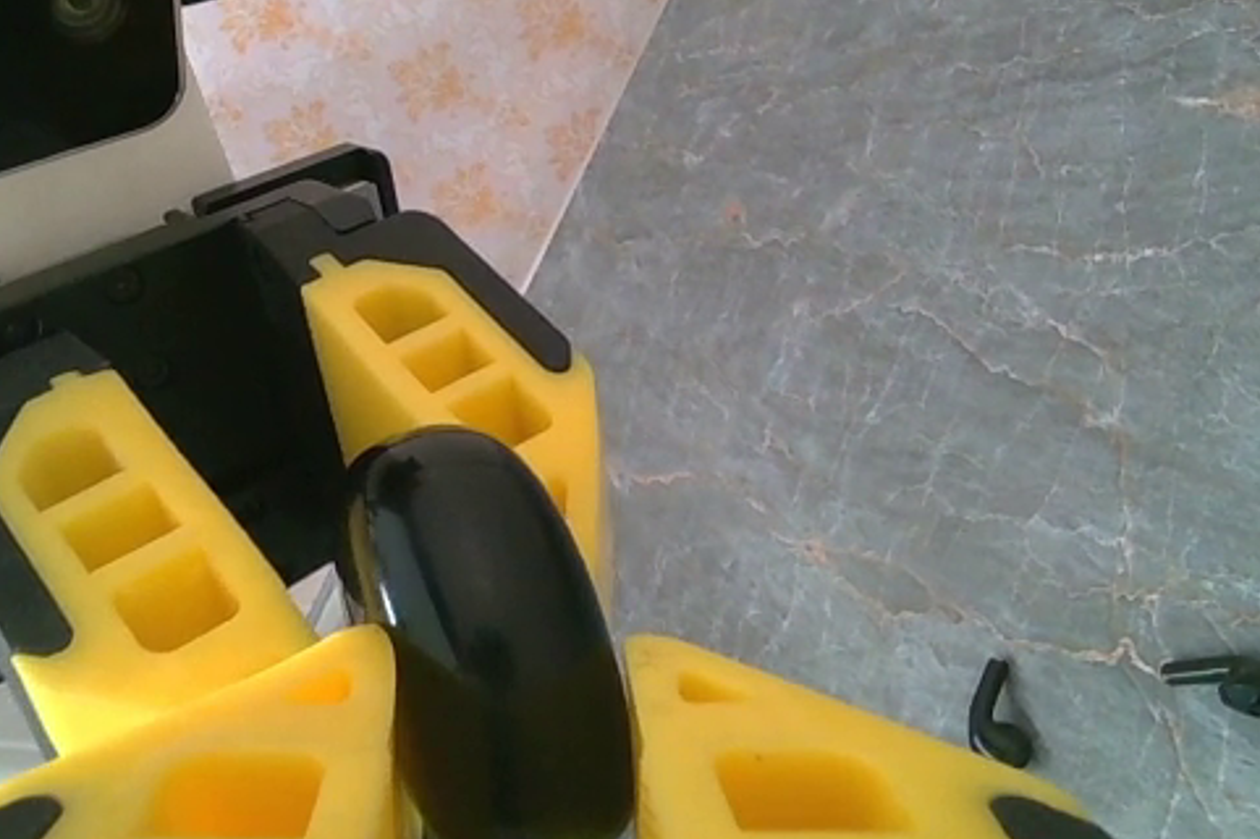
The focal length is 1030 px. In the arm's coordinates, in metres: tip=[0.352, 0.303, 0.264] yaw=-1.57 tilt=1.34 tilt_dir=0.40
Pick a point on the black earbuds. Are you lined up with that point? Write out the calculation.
Black earbuds: at (988, 711)
Going straight down, the gripper lands at: (525, 683)
Gap right in the picture ≈ -0.119 m (measured parallel to the ground, though from here the point appears right of the landing spot)
Gap up in the picture ≈ 0.059 m (measured parallel to the ground, though from here the point appears below the landing spot)
Picture right, in the arm's axes = (cos(yaw), sin(yaw)) = (cos(-1.57), sin(-1.57)) = (0.001, -1.000)
Picture up, in the arm's axes = (-sin(yaw), cos(yaw)) = (1.000, 0.001)
Move = gap right × picture right + gap up × picture up = -0.119 × (0.001, -1.000) + 0.059 × (1.000, 0.001) = (0.059, 0.119) m
Goal = tip + move = (0.352, 0.303) + (0.059, 0.119) = (0.411, 0.422) m
Length of the move = √(0.059² + 0.119²) = 0.133 m
Lined up (within 0.02 m)? 0.133 ≥ 0.02, so no
